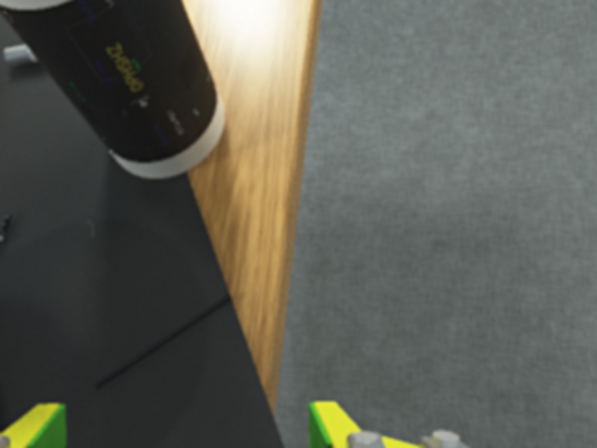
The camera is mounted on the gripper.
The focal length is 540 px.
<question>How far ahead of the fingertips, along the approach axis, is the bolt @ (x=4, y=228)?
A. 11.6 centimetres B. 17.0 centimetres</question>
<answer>B.</answer>
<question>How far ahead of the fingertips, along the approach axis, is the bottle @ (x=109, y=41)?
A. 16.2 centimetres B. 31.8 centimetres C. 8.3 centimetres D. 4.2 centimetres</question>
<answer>C.</answer>
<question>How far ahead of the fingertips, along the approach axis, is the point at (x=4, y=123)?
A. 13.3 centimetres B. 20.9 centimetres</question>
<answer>B.</answer>
